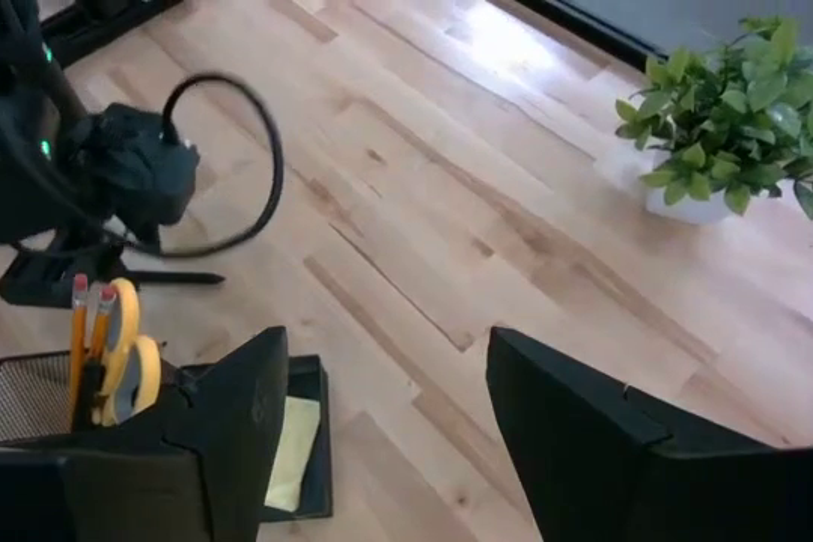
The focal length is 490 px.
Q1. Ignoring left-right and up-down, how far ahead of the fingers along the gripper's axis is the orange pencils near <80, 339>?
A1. Still 16.6 centimetres.

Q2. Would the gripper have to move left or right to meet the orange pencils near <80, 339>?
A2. Confirmed: left.

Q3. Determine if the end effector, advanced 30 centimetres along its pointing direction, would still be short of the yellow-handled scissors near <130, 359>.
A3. nope

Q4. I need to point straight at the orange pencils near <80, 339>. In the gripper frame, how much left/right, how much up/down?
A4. It's 17.3 centimetres to the left and 8.9 centimetres down in the gripper's frame.

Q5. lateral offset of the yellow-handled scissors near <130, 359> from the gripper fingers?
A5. It's 13.6 centimetres to the left.

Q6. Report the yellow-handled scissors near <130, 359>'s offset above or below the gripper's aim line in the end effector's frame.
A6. It's 9.1 centimetres down in the gripper's frame.

